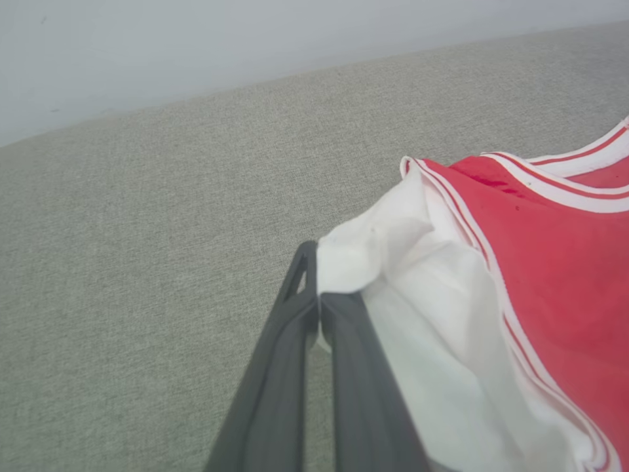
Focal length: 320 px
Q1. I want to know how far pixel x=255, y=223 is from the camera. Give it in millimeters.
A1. 219 millimeters

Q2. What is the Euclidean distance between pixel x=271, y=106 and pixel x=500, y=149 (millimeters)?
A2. 197 millimeters

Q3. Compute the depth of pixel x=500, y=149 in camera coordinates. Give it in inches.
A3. 9.2 inches

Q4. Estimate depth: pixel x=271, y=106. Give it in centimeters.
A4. 29.3 centimeters

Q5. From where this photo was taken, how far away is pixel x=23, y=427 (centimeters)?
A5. 17.1 centimeters

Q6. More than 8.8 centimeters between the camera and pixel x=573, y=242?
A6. yes

